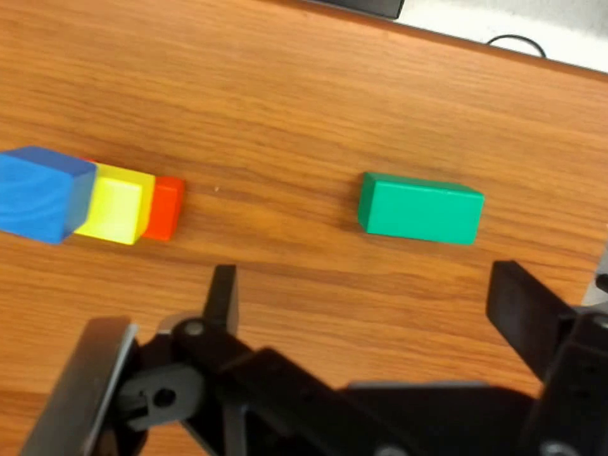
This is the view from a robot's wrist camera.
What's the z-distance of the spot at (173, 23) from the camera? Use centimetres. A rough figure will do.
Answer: 25 centimetres
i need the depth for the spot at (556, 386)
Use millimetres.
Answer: 90 millimetres
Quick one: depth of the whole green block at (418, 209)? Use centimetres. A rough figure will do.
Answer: 26 centimetres
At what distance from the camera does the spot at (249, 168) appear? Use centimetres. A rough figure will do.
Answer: 28 centimetres
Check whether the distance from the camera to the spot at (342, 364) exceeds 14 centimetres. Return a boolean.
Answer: True
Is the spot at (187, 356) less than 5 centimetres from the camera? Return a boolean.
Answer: False
